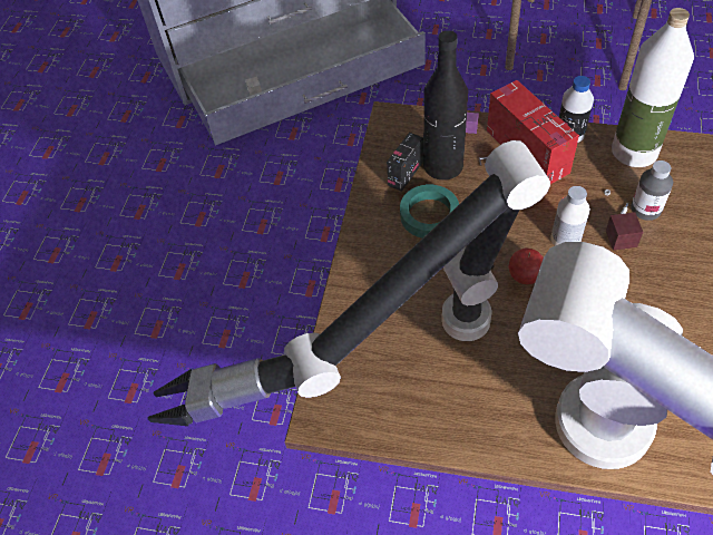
measured depth of the bottle seen at (445, 114)	1.31 m
the box seen at (404, 162) depth estimate	1.39 m
pixel (625, 146) camera distance	1.41 m
distance camera to pixel (478, 190)	1.00 m
spatial distance the box seen at (404, 162) to pixel (242, 36)	1.30 m
deeper object, pixel (185, 408) vs pixel (656, 94)	pixel (656, 94)
